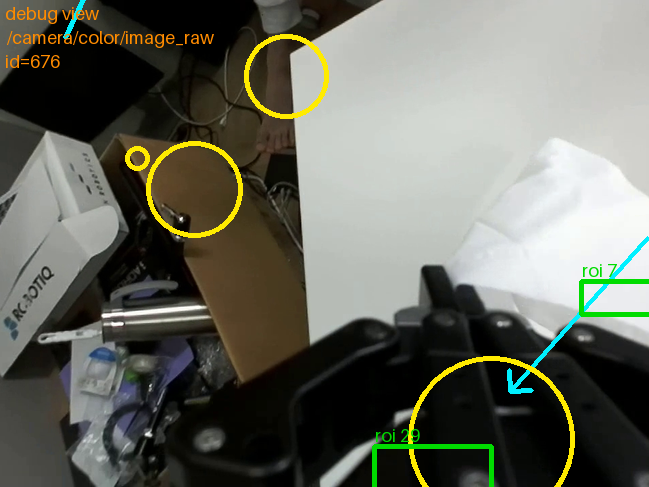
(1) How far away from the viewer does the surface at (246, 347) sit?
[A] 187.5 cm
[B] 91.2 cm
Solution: B
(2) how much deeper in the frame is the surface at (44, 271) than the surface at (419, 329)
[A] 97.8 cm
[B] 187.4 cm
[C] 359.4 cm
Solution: A
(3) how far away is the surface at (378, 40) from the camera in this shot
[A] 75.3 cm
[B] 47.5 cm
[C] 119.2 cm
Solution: B
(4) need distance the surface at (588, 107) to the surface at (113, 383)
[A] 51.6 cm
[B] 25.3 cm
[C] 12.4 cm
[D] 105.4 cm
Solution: D
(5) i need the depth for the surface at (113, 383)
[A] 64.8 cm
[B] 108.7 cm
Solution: B
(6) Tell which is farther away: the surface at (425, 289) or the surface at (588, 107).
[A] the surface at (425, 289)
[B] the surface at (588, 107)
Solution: B
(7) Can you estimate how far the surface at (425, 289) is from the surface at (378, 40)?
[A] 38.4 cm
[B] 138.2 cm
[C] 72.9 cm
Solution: A
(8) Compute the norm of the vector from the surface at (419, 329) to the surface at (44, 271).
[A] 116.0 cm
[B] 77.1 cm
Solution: A
